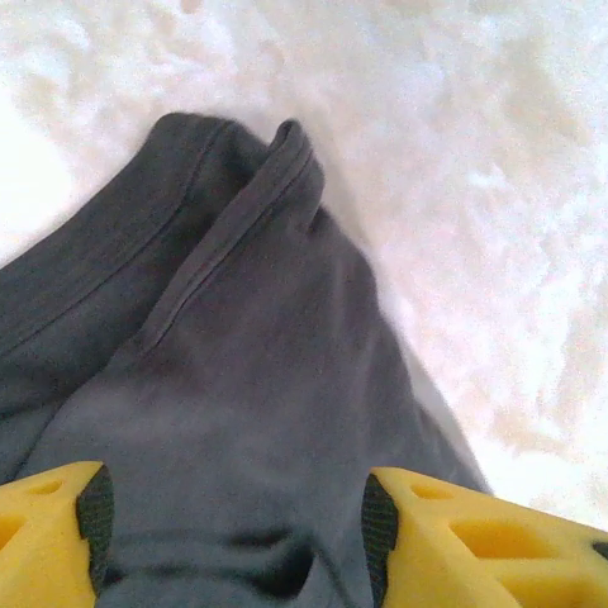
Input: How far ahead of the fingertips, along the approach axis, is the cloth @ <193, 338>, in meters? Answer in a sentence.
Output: In the pointing direction, the distance still to close between the jaws and the cloth @ <193, 338> is 0.084 meters.
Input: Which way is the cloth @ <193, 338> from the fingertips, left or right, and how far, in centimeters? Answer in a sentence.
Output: Measured left/right from the fingertips, the cloth @ <193, 338> sits 1.6 centimeters to the left.
